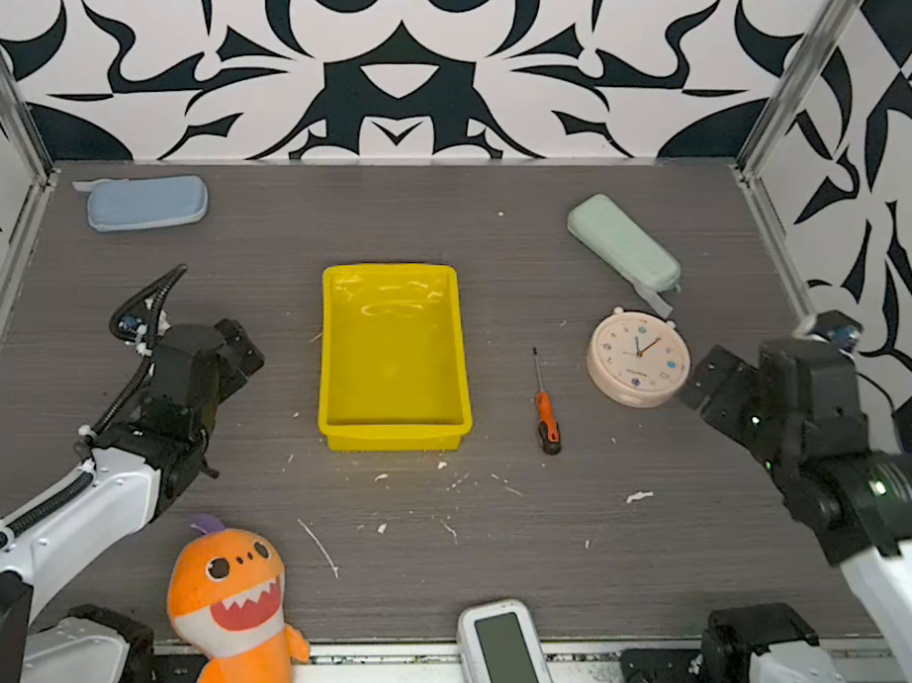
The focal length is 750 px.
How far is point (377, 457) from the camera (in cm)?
91.8
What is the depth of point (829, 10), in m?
1.039
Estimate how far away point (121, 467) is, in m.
0.615
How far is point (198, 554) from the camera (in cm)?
77.7
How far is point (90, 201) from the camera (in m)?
1.152
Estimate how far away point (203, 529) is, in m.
0.798
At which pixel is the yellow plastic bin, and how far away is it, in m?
(394, 375), 0.993 m
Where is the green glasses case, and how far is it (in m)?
(605, 225), 1.127 m
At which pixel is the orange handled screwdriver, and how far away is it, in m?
(549, 434), 0.914 m
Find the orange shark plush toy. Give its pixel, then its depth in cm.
(227, 592), 74.1 cm
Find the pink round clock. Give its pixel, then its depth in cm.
(635, 359), 98.0 cm
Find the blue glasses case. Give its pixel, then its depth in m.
(145, 202), 1.146 m
